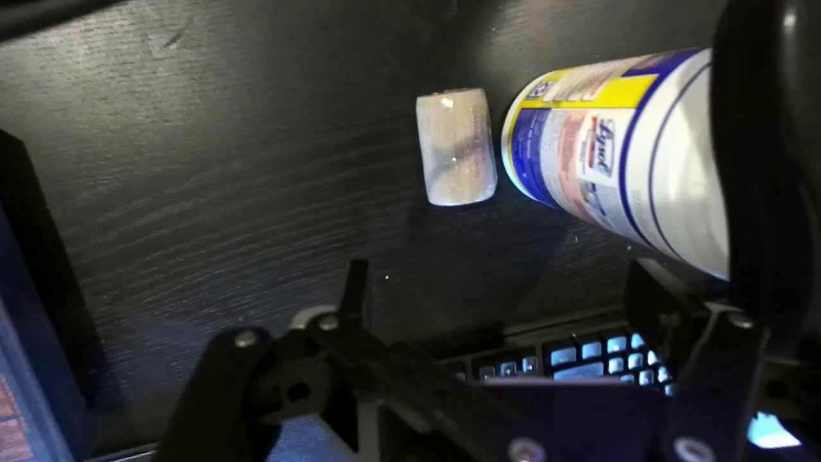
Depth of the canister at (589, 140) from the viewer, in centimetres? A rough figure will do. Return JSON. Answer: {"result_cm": 25}
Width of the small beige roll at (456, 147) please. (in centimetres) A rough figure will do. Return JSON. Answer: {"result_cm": 5}
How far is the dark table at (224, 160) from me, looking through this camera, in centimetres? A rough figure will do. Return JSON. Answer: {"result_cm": 33}
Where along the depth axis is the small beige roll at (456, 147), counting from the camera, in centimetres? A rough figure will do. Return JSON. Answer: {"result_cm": 34}
